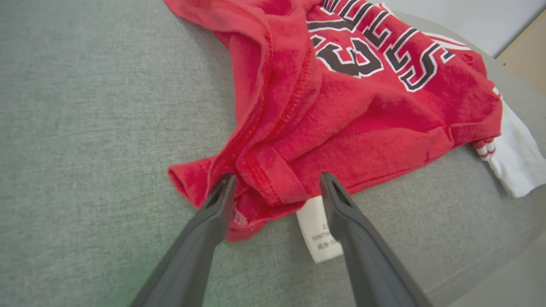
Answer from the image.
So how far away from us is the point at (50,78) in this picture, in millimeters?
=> 107mm
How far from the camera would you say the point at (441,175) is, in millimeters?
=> 144mm
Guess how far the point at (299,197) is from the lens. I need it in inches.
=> 3.9in
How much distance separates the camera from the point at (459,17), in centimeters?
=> 84.6cm
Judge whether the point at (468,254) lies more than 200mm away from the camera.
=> no
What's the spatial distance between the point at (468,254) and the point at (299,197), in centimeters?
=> 12.1cm
